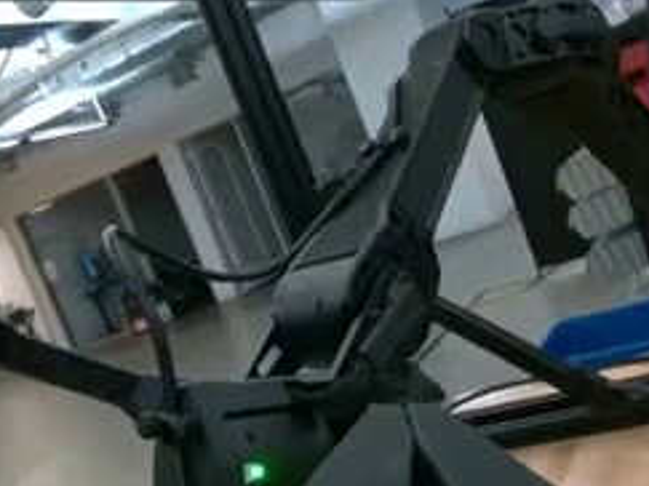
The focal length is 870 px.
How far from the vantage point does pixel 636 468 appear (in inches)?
27.15

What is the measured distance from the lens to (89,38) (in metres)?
5.253

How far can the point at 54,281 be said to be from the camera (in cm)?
512.0

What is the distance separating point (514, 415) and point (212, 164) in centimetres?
457.9

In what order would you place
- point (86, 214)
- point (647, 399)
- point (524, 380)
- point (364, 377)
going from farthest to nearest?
point (86, 214) > point (524, 380) > point (647, 399) > point (364, 377)

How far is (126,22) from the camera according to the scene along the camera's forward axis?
5.272 metres

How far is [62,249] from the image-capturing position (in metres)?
5.137

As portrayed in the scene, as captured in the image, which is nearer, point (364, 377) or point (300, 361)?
point (364, 377)

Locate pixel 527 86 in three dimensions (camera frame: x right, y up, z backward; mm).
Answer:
(125, 95, -539)

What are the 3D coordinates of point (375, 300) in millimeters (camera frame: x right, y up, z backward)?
(26, -30, -442)

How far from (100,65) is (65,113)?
0.358 meters

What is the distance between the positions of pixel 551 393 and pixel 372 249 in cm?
49.2

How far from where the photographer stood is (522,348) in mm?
805

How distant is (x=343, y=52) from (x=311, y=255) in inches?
198.96

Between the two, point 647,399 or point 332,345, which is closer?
point 332,345

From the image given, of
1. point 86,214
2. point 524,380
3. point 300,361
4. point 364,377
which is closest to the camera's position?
point 364,377

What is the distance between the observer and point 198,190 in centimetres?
530.1

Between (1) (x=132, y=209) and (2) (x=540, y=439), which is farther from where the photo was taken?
(1) (x=132, y=209)

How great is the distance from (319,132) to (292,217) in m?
4.593

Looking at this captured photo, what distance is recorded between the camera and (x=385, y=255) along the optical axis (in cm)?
45.7

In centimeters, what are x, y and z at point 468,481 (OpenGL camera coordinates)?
(1.4, -2.3, -8.0)

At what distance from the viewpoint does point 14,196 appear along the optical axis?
519.2 centimetres

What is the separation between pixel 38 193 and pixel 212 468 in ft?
16.712
